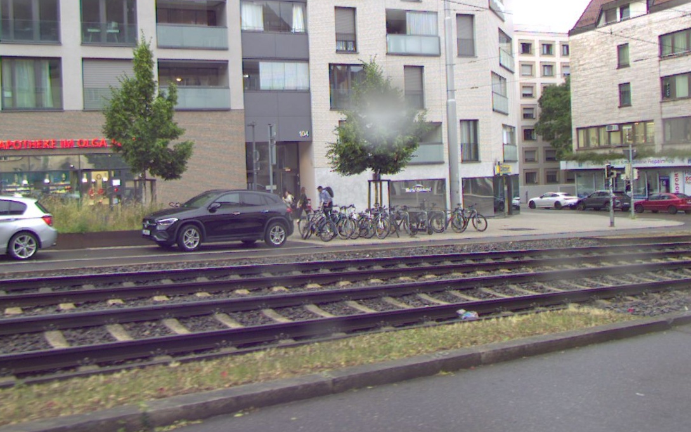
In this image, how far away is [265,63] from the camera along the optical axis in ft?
101

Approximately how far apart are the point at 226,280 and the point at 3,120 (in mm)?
20902

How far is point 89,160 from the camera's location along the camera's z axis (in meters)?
27.0

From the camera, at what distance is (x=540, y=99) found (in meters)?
81.3

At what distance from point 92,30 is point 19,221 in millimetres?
16423

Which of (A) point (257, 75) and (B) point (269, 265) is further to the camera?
(A) point (257, 75)

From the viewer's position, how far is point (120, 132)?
20689mm

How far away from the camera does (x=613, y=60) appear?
54.8 m

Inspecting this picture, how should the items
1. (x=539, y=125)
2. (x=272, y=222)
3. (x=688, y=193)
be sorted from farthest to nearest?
(x=539, y=125) → (x=688, y=193) → (x=272, y=222)

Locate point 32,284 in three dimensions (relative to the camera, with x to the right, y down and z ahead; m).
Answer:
(-4.78, 1.01, 9.10)

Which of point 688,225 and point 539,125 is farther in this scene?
point 539,125

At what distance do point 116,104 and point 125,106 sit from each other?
64 centimetres

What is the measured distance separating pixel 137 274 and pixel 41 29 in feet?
67.3

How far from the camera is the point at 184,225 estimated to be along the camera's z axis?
16161mm

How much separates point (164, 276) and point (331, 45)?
23.7m

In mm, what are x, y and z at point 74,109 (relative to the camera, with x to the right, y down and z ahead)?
(-12149, -4532, 26466)

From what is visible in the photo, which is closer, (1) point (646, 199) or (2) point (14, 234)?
(2) point (14, 234)

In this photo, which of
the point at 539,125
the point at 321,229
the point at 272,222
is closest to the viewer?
the point at 272,222

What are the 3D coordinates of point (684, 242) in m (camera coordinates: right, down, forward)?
(9.69, 0.70, 19.55)

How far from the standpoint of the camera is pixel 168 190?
2861cm

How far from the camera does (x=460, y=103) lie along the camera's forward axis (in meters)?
35.8

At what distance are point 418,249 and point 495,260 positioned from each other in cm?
249

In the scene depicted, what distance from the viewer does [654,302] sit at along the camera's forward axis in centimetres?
799
